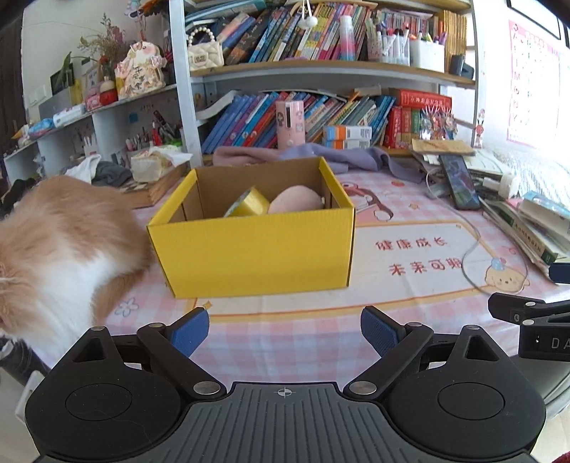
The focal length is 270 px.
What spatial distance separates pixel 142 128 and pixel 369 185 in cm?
95.6

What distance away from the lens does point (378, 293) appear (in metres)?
0.333

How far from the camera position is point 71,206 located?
27.3cm

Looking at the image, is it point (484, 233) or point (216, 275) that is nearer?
point (216, 275)

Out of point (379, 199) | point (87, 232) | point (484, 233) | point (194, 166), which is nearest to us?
point (87, 232)

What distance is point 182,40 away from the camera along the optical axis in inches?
21.71

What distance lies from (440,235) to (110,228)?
1.821 feet

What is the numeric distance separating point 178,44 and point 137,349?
82.6cm

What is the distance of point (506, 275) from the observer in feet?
1.082

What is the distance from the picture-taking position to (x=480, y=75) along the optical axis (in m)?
0.552

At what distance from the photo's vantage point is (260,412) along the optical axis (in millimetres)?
49

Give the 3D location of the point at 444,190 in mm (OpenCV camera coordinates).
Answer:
(395, -138, 569)

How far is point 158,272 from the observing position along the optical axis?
1.287 ft

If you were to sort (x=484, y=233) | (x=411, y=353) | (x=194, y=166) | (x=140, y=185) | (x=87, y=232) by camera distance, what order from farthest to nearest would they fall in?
(x=194, y=166), (x=140, y=185), (x=484, y=233), (x=87, y=232), (x=411, y=353)

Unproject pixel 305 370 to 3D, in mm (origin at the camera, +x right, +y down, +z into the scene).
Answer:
(21, 138, 269)

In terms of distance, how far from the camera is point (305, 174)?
18.37 inches

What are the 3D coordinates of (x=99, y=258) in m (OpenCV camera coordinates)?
(-0.258, 0.019, 0.301)

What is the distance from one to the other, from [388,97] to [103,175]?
0.978 metres

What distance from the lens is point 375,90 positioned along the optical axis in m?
0.770

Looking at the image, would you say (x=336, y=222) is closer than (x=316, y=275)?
Yes

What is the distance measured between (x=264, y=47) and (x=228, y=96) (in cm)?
19.5

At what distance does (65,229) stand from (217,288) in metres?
0.220

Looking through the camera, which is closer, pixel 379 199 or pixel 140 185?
pixel 379 199
